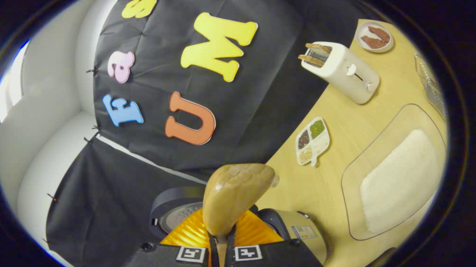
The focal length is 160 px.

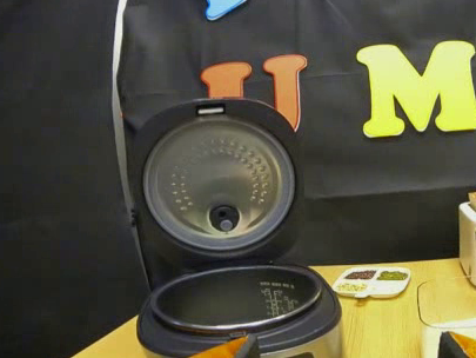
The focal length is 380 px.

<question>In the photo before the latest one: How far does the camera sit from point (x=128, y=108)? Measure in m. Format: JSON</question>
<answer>{"answer_m": 0.792}</answer>
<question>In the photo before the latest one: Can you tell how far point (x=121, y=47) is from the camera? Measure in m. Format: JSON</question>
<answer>{"answer_m": 0.584}</answer>
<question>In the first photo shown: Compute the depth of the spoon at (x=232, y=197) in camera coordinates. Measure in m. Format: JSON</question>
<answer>{"answer_m": 0.081}</answer>
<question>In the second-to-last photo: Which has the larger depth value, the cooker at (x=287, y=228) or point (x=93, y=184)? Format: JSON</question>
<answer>{"answer": "point (x=93, y=184)"}</answer>
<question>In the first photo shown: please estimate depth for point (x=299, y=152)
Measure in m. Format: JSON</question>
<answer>{"answer_m": 0.579}</answer>
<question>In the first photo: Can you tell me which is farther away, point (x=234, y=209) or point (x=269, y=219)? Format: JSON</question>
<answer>{"answer": "point (x=269, y=219)"}</answer>
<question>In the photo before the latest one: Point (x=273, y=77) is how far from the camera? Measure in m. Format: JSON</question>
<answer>{"answer_m": 0.619}</answer>
